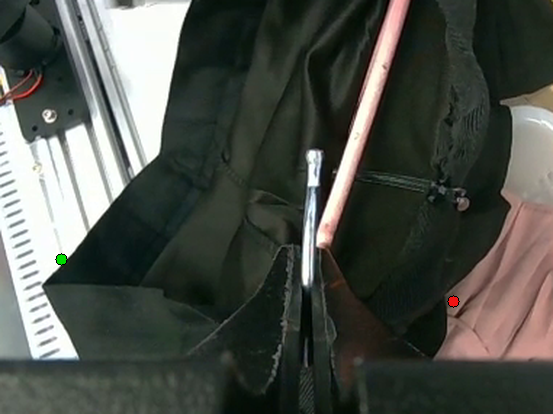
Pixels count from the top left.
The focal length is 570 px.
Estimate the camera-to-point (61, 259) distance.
55.1 centimeters
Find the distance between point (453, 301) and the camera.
39.6 centimeters
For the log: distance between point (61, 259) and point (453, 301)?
36.2 centimeters
